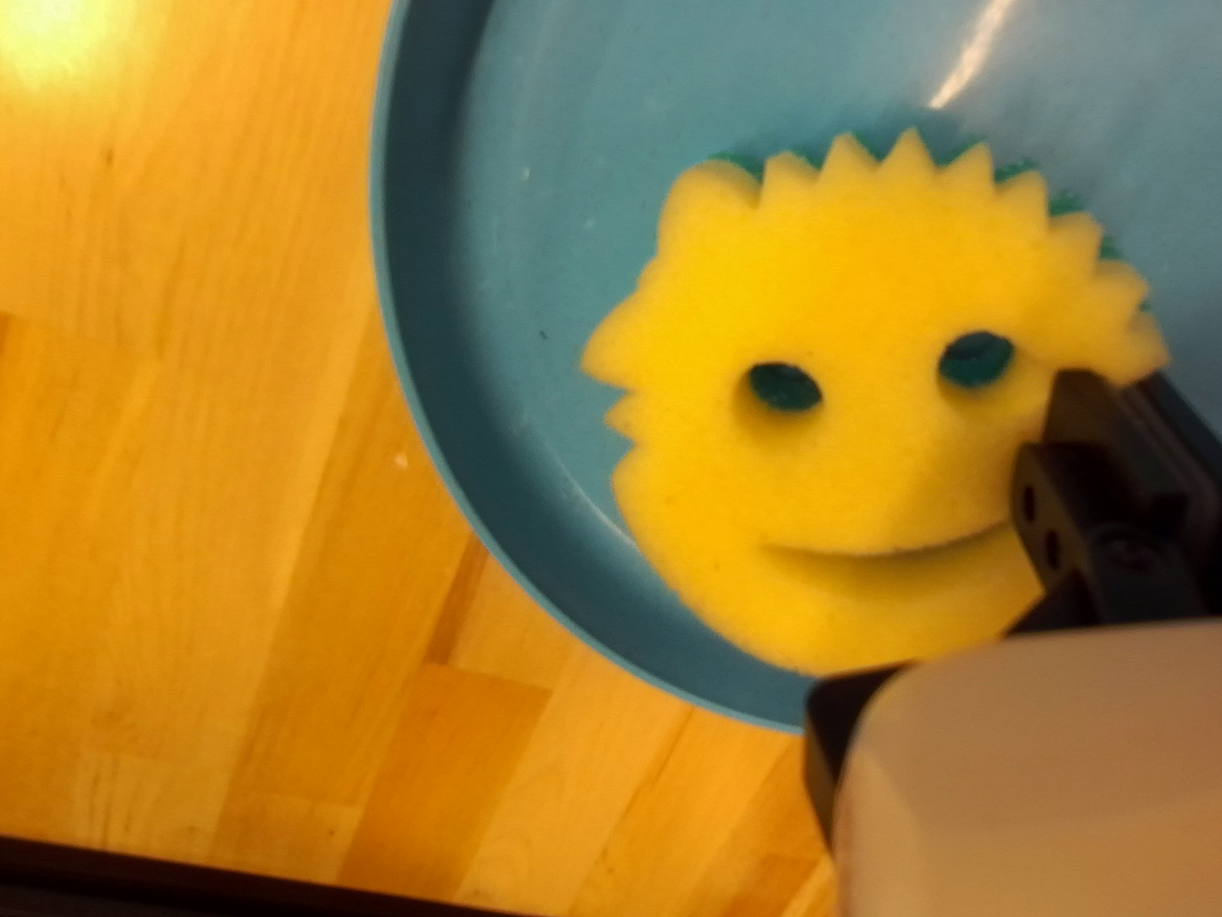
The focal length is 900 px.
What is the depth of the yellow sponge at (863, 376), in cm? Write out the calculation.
True size ≈ 9.7 cm
Edge pixels: (724, 637), (986, 147)
Size in pixels = √((986 - 724)² + (637 - 147)²) = 556 px
Depth = focal length × true size / size in pixels = 900 × 9.7 / 556 = 15.7 cm
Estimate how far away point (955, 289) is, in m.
0.145
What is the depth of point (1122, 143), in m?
0.188
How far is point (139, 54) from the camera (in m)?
0.159
